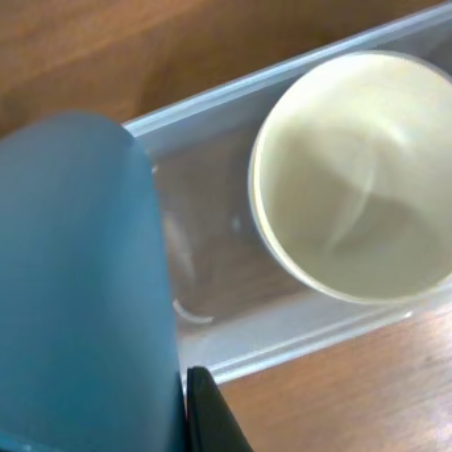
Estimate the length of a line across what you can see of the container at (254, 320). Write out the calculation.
Real span ≈ 18.9 cm
Opposite edges: (310, 51), (406, 315)
Apparent span = √((406 − 310)² + (315 − 51)²) = 281 px
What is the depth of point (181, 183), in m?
0.385
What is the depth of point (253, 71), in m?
0.380
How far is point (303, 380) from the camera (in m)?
0.387
